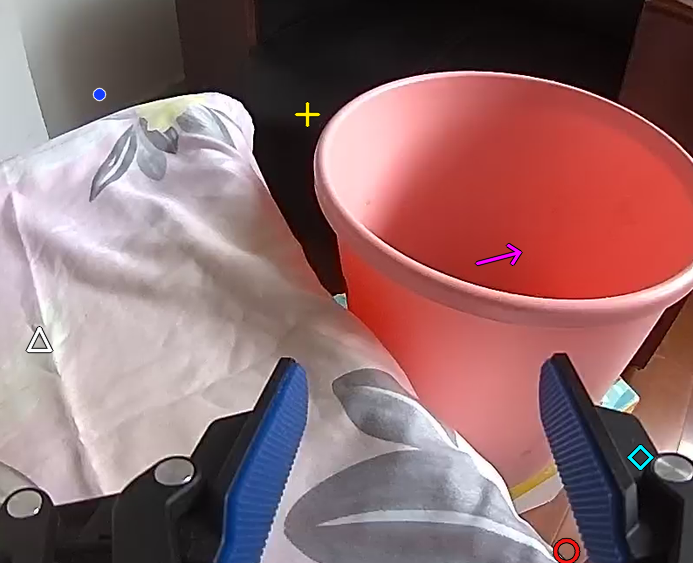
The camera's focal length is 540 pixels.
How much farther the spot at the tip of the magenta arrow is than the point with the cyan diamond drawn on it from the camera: thirty-four centimetres.
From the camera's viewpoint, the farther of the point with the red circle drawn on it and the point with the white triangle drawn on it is the point with the red circle drawn on it.
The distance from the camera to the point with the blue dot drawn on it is one hundred twelve centimetres.
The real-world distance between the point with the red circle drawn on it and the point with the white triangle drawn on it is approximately sixty-three centimetres.
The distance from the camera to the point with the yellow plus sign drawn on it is seventy-two centimetres.
